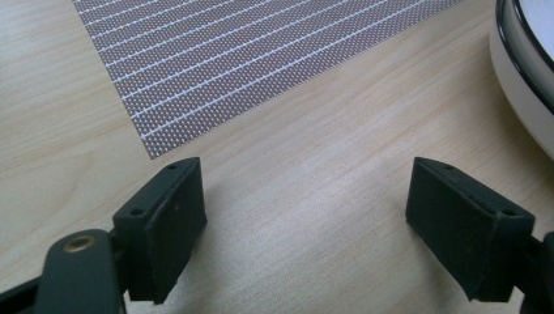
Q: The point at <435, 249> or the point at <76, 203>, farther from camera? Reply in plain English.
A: Looks like the point at <76, 203>.
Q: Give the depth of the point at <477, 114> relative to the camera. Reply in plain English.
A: Close to 12.8 cm.
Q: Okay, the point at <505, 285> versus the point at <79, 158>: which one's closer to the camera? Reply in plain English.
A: The point at <505, 285>.
